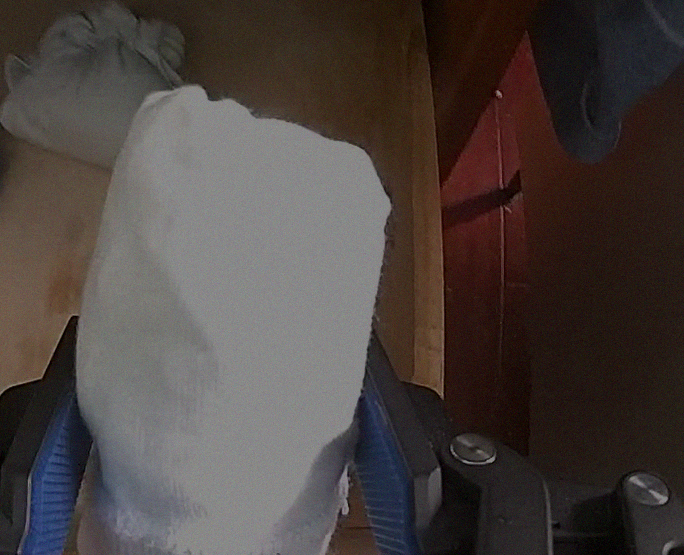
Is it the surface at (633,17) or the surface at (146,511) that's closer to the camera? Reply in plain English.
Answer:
The surface at (146,511) is nearer.
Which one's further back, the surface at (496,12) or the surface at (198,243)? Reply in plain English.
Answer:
The farther one is the surface at (496,12).
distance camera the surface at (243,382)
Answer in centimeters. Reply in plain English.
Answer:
7.8 cm, roughly.
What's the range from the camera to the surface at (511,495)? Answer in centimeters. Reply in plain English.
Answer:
The camera is 7.7 cm from the surface at (511,495).
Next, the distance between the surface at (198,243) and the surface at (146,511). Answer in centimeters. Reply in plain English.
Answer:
Around 4.1 cm, point to point.
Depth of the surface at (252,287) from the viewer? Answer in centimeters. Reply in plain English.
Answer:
Around 7.7 cm.
